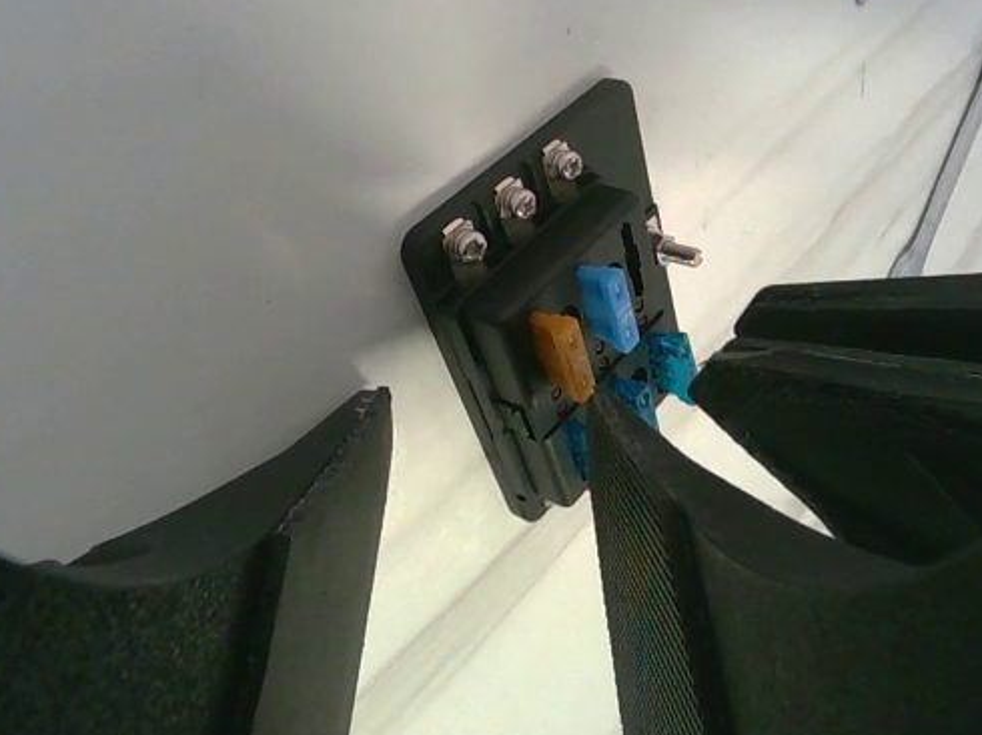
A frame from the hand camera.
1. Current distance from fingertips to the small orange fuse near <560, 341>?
23 mm
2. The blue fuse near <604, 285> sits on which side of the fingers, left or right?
Right
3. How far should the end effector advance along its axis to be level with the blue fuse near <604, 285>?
18 mm
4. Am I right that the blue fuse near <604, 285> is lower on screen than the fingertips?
No
